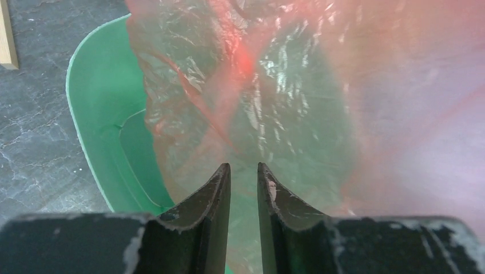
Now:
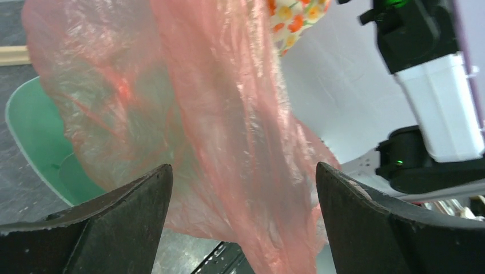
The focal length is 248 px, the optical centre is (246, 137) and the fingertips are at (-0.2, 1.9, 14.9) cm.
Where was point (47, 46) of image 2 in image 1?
out of view
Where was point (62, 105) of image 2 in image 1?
[151, 71]
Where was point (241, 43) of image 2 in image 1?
out of view
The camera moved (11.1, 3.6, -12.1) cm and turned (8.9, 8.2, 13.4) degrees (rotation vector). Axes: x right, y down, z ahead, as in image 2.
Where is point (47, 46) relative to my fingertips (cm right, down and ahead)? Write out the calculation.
In image 1: out of view, so can't triangulate
Depth by eye ≈ 25.6 cm
Right of the camera ≈ -20.9 cm
Down from the camera ≈ -9.6 cm
Offset = (right, down, depth) − fingertips = (-20.9, -9.6, 25.6) − (-0.2, 1.9, 14.9) = (-20.7, -11.5, 10.7) cm
Between the fingers? no
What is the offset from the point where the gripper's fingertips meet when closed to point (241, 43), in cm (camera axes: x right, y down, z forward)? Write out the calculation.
In image 1: out of view, so can't triangulate
Depth by eye ≈ 15.9 cm
Right of the camera = (x − centre x) × depth ÷ focal length = (241 − 246) × 15.9 ÷ 248 = -0.3 cm
Down from the camera = (y − centre y) × depth ÷ focal length = (43 − 137) × 15.9 ÷ 248 = -6.0 cm
Offset = (right, down, depth) − fingertips = (-0.3, -6.0, 15.9) − (-0.2, 1.9, 14.9) = (-0.1, -7.9, 1.0) cm
Between the fingers? no
